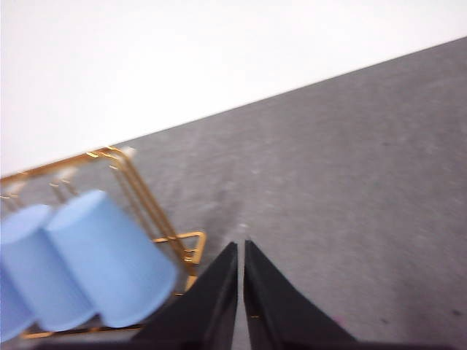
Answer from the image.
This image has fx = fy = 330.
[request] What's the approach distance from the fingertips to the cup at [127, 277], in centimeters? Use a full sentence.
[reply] For the fingertips to be even with the cup at [127, 277], the arm must advance 13.5 cm.
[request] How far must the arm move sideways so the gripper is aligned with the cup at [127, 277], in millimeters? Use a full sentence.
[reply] The horizontal offset in the image from the tool tip to the cup at [127, 277] is 100 mm left.
